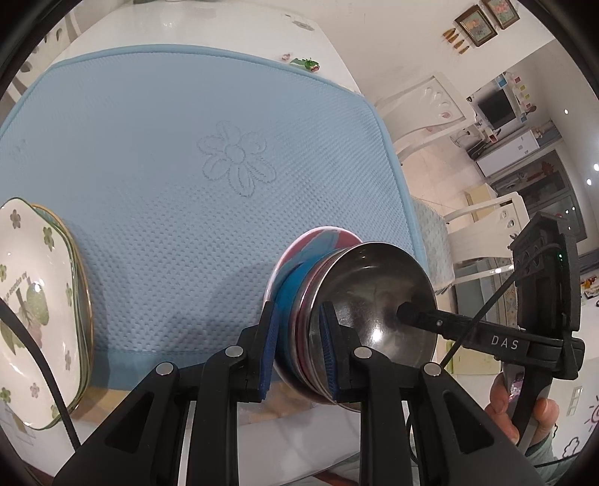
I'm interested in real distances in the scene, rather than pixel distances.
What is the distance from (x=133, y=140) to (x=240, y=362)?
0.247 meters

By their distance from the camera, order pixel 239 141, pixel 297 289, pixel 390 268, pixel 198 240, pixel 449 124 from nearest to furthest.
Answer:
pixel 297 289 → pixel 390 268 → pixel 198 240 → pixel 239 141 → pixel 449 124

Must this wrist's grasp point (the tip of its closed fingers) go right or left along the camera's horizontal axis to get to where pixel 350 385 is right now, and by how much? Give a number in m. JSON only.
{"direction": "right", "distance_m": 0.018}

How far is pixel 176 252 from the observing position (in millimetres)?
180

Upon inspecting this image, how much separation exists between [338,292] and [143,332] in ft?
0.517

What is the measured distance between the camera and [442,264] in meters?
0.877

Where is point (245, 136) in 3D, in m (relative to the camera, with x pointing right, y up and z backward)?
(-0.061, 0.134, -0.245)

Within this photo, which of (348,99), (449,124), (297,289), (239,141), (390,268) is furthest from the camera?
(449,124)

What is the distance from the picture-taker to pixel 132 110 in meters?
0.185

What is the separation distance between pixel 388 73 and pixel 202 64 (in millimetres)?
1040

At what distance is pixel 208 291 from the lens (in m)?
0.184

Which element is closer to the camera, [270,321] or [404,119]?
[270,321]

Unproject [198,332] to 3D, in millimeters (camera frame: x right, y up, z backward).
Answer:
(-81, -69, -170)

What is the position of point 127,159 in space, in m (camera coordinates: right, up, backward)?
(-0.174, 0.093, -0.175)

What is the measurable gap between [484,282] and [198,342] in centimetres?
182.4

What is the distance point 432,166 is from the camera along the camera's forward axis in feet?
7.149

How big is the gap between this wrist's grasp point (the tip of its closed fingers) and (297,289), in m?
0.012

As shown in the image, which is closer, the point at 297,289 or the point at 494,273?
the point at 297,289

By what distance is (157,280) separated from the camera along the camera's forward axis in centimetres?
16.6

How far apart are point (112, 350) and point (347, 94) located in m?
0.528

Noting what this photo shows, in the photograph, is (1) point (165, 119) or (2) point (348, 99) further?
(2) point (348, 99)

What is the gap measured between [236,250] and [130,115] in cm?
21.5

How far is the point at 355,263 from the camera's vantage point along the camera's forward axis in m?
0.153

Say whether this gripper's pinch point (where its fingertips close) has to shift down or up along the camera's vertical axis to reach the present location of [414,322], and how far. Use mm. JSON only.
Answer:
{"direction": "down", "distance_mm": 20}

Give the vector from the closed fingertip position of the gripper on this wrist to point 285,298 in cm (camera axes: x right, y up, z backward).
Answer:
(-0.7, 0.6, -0.3)

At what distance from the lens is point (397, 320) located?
0.537 feet

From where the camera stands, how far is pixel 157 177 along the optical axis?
0.187 metres
